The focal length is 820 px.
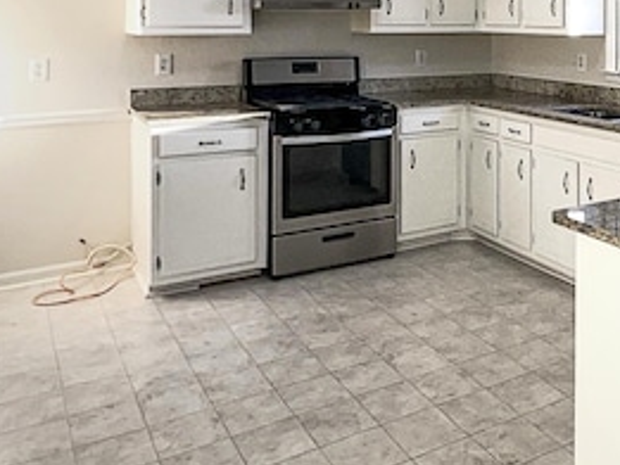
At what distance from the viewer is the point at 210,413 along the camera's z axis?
3.33 metres

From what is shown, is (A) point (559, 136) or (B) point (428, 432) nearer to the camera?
(B) point (428, 432)

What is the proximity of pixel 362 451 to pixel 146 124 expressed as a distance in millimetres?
2367

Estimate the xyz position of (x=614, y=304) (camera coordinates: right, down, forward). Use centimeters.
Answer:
(74, 18, 192)

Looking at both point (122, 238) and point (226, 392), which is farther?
point (122, 238)

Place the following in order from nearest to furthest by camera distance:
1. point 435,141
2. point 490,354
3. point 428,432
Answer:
1. point 428,432
2. point 490,354
3. point 435,141

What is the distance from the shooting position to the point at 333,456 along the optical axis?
2.91m

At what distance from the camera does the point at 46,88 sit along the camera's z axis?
195 inches

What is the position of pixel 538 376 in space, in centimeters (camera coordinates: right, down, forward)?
(96, 61, 337)

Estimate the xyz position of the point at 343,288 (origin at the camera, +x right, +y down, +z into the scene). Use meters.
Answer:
(0.21, 0.31, 4.71)

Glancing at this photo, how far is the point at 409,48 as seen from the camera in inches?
224

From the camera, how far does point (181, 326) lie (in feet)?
14.1

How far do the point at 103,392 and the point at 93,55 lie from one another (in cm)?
220

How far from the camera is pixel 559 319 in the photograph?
4.00 metres

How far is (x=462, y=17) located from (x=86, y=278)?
2.87 metres

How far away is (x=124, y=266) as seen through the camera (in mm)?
5272

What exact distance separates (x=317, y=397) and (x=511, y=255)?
2.14 metres

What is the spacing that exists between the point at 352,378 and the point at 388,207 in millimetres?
1812

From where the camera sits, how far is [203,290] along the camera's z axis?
15.8ft

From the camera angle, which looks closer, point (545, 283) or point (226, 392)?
point (226, 392)

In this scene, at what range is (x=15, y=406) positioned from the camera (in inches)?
140

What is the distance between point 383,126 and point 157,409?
230cm

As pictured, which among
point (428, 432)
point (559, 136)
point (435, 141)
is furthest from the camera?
point (435, 141)
